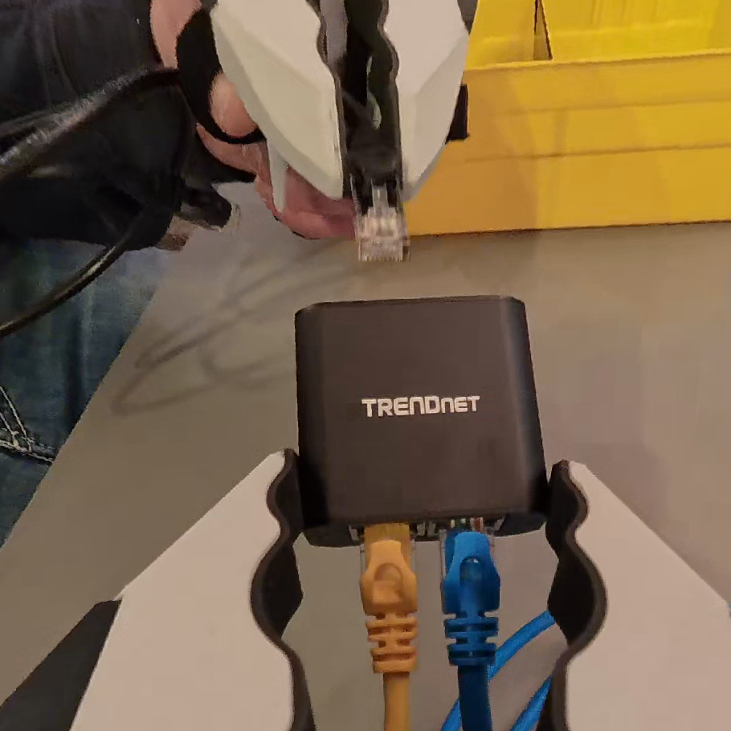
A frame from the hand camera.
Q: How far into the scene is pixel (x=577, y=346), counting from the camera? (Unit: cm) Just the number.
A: 37.7
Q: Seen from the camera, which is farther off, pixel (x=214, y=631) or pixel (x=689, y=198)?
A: pixel (x=689, y=198)
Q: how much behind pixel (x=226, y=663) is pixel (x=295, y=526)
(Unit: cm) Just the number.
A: 5.0
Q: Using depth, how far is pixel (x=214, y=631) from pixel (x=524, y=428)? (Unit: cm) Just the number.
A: 7.8
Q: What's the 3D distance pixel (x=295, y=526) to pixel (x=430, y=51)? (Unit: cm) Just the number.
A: 13.2
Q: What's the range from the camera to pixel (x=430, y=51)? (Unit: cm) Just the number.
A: 19.2
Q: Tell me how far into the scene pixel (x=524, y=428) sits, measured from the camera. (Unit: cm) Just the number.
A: 13.4
